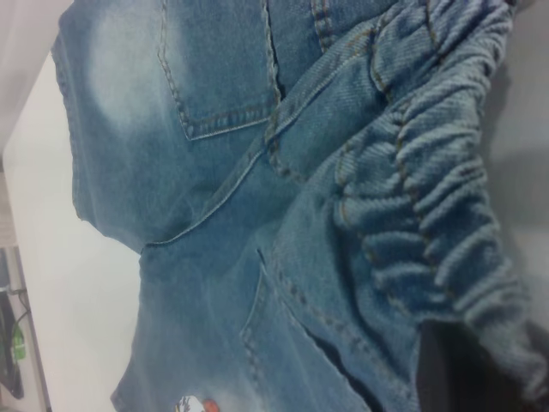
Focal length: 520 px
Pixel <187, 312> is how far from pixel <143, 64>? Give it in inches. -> ~7 inches
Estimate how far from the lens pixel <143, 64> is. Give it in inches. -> ~15 inches
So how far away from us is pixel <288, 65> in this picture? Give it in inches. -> ~11 inches
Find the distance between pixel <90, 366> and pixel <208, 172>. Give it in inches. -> ~16 inches
